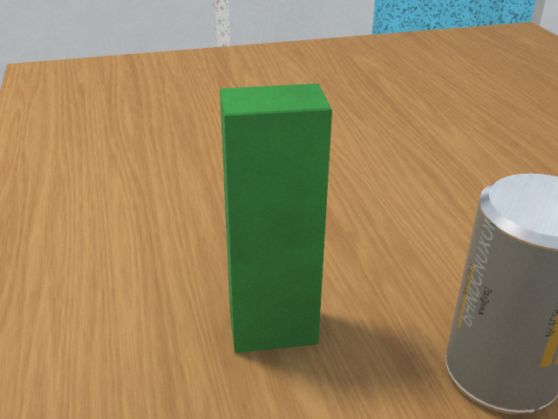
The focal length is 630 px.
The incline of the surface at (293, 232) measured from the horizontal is 90°.
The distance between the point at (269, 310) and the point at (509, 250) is 14 cm.
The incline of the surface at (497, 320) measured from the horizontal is 90°.
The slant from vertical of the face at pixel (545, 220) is 90°.
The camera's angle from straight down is 56°.
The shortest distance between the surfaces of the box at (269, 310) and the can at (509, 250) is 8 cm.
